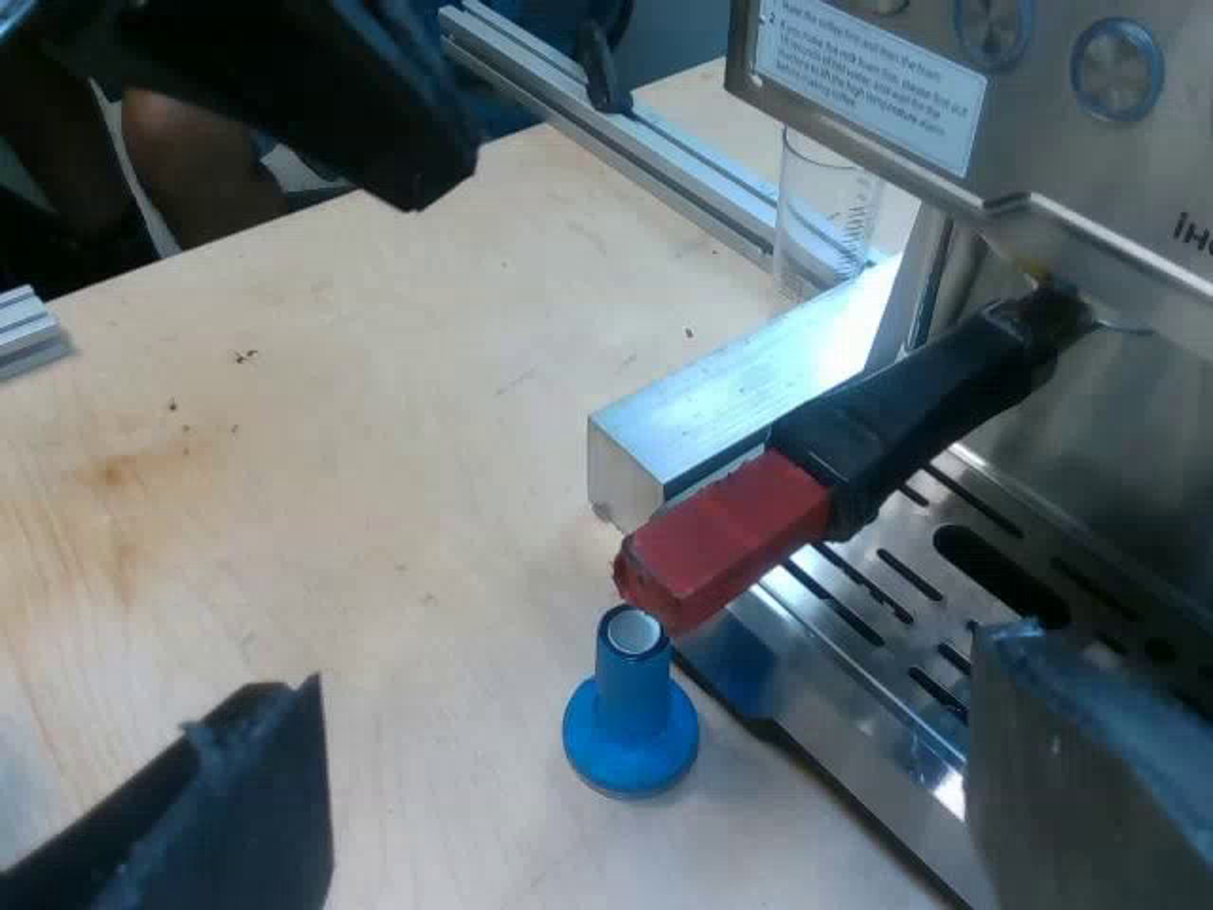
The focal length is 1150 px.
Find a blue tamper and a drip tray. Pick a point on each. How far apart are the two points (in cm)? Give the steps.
Blue tamper: at (630, 719), depth: about 40.3 cm
Drip tray: at (844, 649), depth: about 39.7 cm
Gap in the image plane: about 7.8 cm
Depth gap = 40.3 - 39.7 = 0.6 cm
Distance = sqrt(gap in the image plane^2 + depth gap^2) = sqrt(7.8^2 + 0.6^2) = 7.8 cm
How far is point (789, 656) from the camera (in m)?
0.399
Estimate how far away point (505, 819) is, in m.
0.412
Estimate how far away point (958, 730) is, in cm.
37.5
